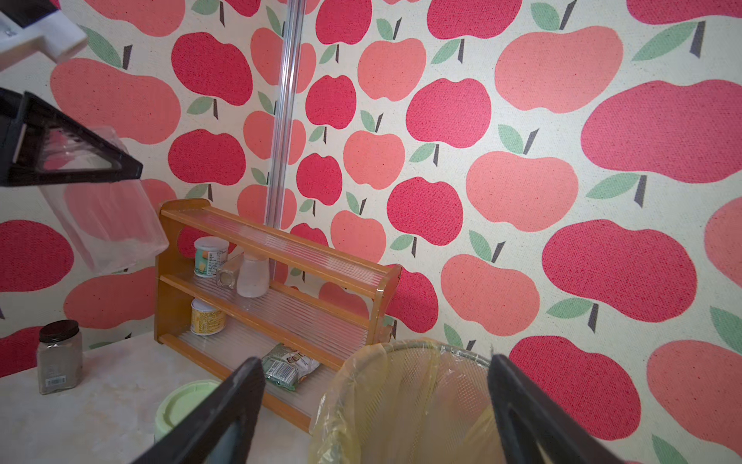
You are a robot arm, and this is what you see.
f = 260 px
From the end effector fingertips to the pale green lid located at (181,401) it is 39.3 cm.
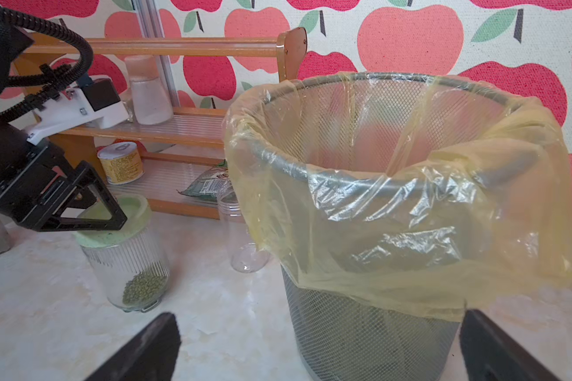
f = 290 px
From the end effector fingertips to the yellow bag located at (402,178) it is 8.3 cm.
